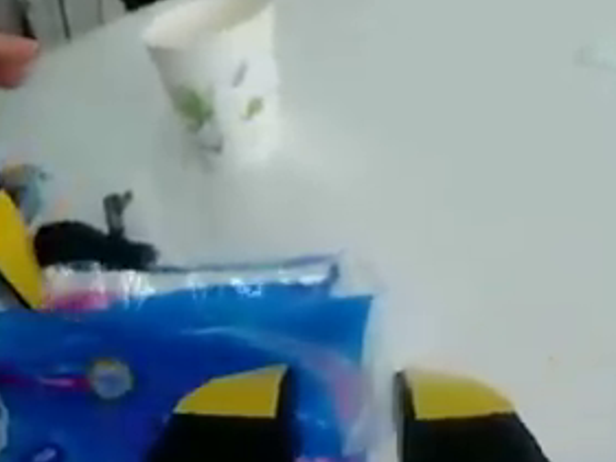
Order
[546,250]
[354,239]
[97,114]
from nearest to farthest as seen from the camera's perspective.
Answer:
[546,250] < [354,239] < [97,114]

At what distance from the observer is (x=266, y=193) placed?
0.230m

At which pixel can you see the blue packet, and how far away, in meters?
[165, 375], 0.134 meters

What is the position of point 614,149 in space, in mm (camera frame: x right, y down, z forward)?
(160, -38, 202)

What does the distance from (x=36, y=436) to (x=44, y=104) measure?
34.3cm

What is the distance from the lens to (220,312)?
0.137 m

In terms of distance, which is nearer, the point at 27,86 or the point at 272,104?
the point at 272,104

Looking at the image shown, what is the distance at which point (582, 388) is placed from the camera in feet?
0.429

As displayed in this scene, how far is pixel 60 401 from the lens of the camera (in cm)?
13.4

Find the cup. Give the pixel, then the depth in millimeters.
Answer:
(218, 71), 202 millimeters

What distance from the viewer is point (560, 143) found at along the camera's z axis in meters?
0.214

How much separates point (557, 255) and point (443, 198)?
0.059 meters

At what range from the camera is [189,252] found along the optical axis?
210mm

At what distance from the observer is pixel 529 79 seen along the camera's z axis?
10.26 inches

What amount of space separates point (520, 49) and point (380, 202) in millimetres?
184

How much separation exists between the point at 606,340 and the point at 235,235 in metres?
0.162

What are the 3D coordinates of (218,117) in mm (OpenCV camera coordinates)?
(-45, -55, 222)

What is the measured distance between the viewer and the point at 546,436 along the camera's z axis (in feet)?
0.406

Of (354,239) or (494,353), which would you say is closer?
(494,353)
